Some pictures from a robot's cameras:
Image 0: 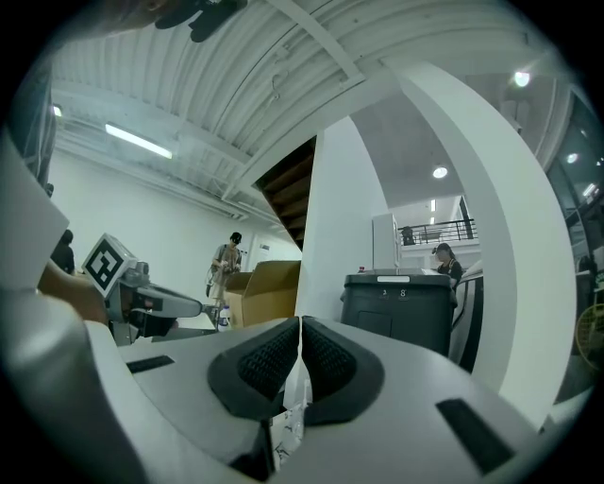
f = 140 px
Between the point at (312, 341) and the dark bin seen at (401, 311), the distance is sixty-two centimetres.
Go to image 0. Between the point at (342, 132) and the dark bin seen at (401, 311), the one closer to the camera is the dark bin seen at (401, 311).
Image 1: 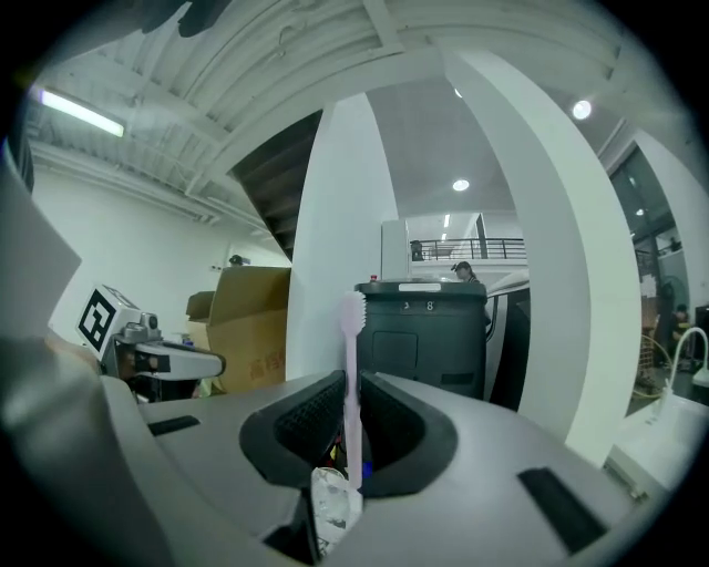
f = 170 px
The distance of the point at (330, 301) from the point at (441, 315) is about fifty-two centimetres.
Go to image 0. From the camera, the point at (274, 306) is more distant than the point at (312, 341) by seventy-eight centimetres.
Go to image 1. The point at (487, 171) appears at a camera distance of three hundred fifty-nine centimetres.
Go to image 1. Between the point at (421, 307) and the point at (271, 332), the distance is sixty-nine centimetres.
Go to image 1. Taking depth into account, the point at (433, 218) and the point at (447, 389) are six hundred forty-three centimetres apart.
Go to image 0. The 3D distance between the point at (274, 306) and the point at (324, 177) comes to ninety-nine centimetres.
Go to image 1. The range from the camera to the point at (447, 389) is forty-seven centimetres.
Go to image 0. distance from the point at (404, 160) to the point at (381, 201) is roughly two hundred sixty-two centimetres
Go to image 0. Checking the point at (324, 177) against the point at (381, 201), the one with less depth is the point at (324, 177).
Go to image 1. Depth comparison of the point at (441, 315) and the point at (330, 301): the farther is the point at (330, 301).
